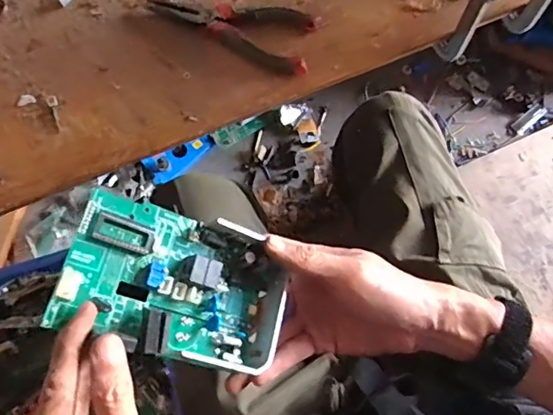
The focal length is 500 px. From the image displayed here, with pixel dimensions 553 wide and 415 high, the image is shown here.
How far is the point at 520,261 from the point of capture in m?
1.070

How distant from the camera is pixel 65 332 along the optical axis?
0.279 meters

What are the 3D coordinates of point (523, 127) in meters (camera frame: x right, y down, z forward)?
(0.590, -0.192, 1.167)

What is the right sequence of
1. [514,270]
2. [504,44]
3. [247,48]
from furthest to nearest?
1. [504,44]
2. [514,270]
3. [247,48]

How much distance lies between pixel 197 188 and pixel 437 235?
0.276 metres

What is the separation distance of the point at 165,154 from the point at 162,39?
72.3cm

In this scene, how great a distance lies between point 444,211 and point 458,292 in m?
0.177

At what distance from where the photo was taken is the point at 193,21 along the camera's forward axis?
45.2 centimetres

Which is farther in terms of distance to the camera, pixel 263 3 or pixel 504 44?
pixel 504 44

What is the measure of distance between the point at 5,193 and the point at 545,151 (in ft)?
3.618

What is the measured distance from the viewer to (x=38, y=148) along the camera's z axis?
0.443m

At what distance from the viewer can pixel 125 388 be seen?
10.77 inches

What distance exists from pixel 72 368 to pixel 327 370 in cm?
28.5

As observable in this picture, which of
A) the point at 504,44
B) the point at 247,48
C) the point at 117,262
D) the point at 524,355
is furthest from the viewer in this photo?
the point at 504,44

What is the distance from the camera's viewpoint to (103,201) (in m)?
0.319

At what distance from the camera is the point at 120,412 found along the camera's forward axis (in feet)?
0.878

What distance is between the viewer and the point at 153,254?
329 millimetres

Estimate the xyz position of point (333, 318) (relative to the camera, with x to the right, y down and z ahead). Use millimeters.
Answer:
(43, 84, 379)

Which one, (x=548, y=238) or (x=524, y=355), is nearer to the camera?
(x=524, y=355)

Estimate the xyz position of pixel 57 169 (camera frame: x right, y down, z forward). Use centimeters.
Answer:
(-18.6, -3.3, 43.7)

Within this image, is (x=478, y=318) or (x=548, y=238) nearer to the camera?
(x=478, y=318)

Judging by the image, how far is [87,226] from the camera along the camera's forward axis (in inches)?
12.23

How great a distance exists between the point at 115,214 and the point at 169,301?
64 mm
